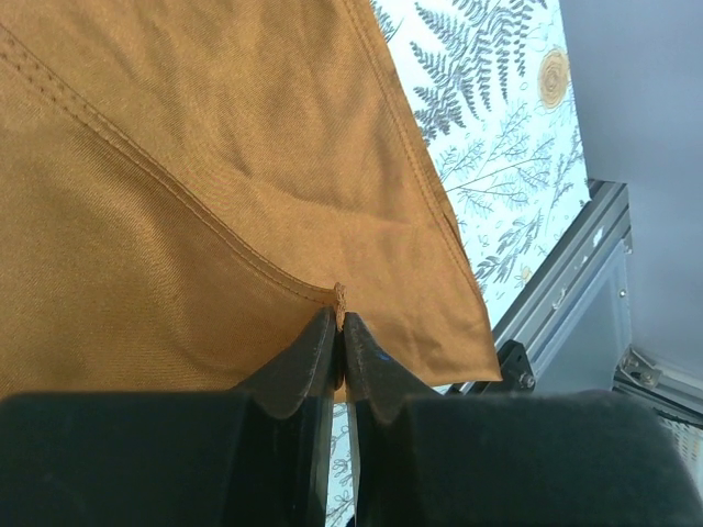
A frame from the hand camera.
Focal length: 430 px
point column 244, row 368 or point column 632, row 69 nearer camera - point column 244, row 368
viewer distance to point column 210, row 97 - 0.16 m
measured depth of point column 428, row 32 - 0.22 m
closer one (point column 392, row 397, point column 404, row 183) - point column 392, row 397
point column 678, row 79 depth from viewpoint - 0.30 m
distance point column 404, row 183 to point column 632, row 69 - 0.23 m
point column 210, row 97–point column 428, row 32 distance - 0.12 m
Euclidean point column 678, row 79–point column 244, row 368 - 0.35 m
